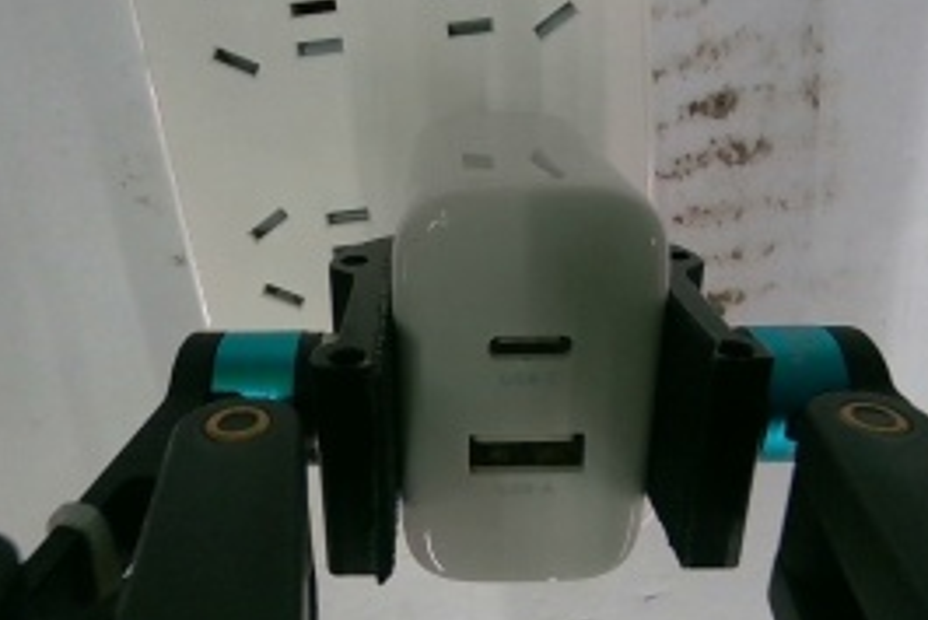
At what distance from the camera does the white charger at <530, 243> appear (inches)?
approximately 3.4 inches
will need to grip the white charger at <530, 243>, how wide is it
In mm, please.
approximately 30 millimeters
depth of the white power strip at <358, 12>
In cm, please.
approximately 12.5 centimeters
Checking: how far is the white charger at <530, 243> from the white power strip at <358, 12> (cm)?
approximately 6.2 centimeters
